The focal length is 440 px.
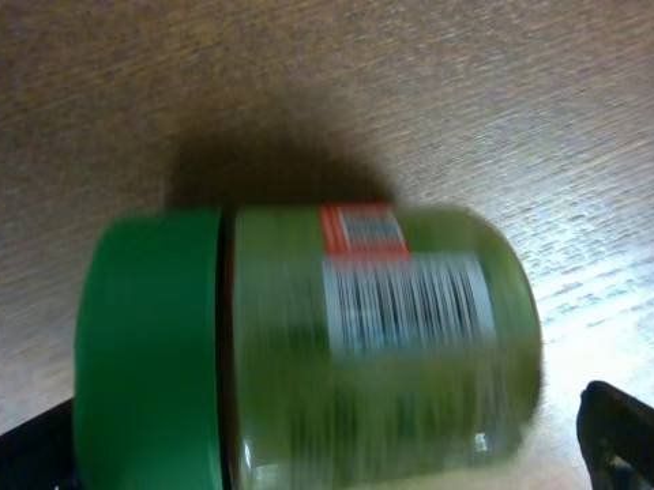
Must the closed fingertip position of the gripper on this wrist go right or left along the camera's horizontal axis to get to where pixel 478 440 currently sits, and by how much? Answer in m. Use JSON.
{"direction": "right", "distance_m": 0.023}

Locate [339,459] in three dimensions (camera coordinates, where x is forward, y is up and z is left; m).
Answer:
(0.075, -0.037, -0.002)

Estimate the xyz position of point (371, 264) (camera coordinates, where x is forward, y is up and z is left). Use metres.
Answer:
(0.084, -0.004, -0.009)

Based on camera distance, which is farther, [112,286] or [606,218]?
[606,218]

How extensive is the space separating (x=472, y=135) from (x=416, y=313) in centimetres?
7.5

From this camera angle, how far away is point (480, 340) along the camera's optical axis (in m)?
0.079

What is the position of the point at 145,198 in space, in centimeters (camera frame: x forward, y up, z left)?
(12.3, 1.3, 4.9)

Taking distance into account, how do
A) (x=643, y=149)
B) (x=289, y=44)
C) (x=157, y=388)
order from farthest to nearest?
(x=643, y=149) > (x=289, y=44) > (x=157, y=388)

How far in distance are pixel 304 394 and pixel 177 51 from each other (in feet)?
0.294

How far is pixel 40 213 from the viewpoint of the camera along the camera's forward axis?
0.392ft

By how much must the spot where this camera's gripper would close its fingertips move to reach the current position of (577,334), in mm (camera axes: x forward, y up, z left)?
(71, 0, -92)

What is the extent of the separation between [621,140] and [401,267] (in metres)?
0.109

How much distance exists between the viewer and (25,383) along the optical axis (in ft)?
0.442

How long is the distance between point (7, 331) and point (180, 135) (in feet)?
0.245

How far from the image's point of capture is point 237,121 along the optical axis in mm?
120

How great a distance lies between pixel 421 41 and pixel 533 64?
0.036 meters

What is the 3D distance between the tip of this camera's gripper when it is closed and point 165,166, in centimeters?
7.8

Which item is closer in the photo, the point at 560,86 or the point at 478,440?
the point at 478,440

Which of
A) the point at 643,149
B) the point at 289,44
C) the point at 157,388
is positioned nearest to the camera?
the point at 157,388

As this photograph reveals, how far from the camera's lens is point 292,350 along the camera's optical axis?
75 mm

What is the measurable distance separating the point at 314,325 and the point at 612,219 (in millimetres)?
130

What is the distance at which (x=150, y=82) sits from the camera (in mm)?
114

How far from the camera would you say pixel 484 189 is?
0.456ft

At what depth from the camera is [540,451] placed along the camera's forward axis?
184mm

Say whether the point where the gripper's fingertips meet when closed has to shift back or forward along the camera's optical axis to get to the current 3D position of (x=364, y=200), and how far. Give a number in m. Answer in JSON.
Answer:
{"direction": "forward", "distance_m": 0.039}

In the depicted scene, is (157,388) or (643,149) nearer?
(157,388)

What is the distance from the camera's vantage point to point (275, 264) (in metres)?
0.082
